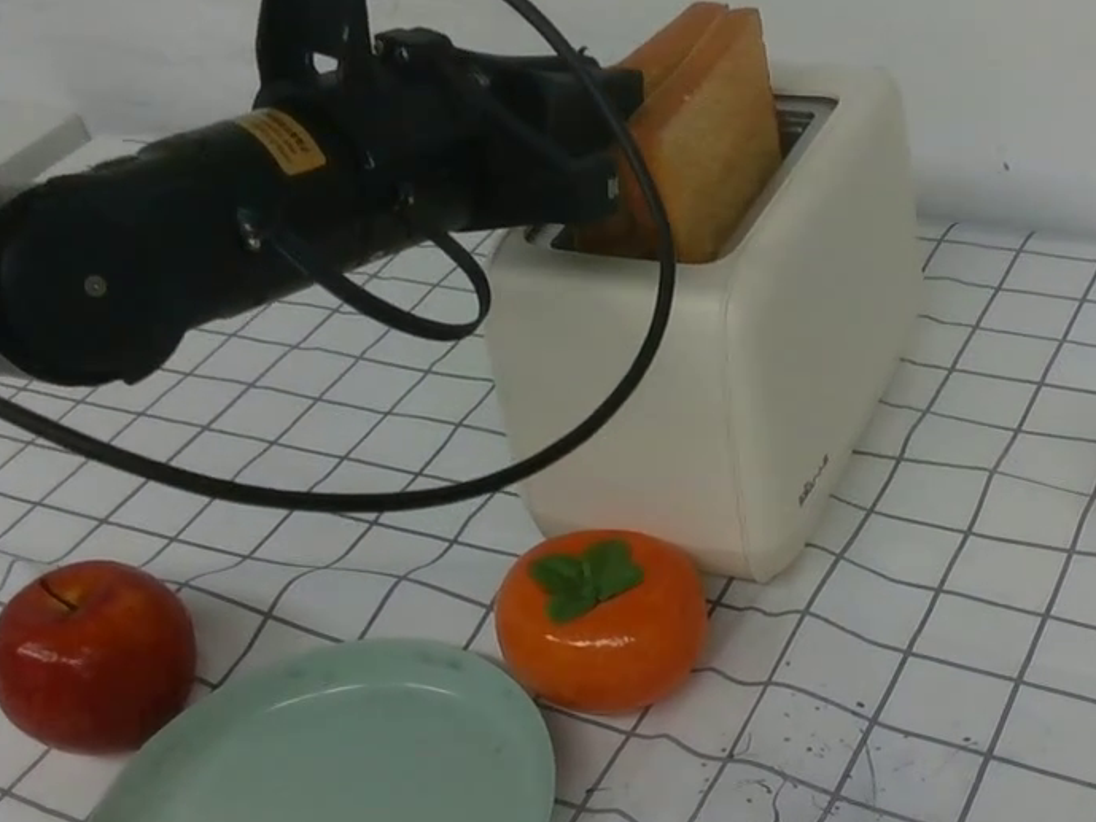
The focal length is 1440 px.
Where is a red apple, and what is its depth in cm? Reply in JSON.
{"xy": [91, 643], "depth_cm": 58.5}
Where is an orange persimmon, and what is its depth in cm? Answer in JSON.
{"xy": [600, 592], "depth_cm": 57.8}
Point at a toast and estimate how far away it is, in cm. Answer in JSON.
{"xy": [705, 123], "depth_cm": 56.1}
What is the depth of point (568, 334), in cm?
57.0
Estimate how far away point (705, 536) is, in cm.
60.9
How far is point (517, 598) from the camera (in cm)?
58.4
